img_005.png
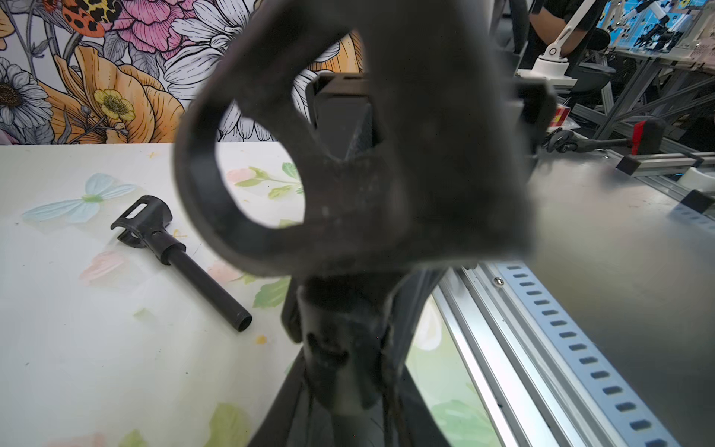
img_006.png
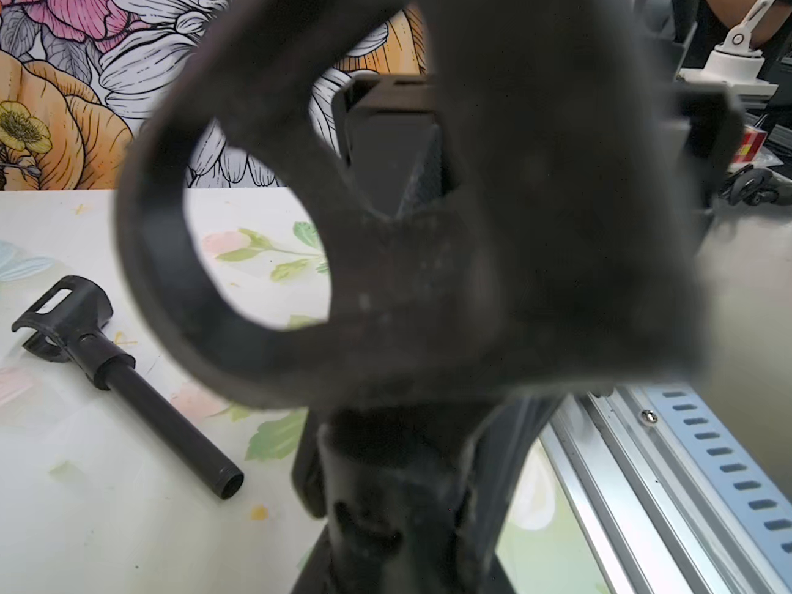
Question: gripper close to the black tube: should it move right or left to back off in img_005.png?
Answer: right

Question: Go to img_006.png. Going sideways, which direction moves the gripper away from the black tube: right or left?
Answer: right

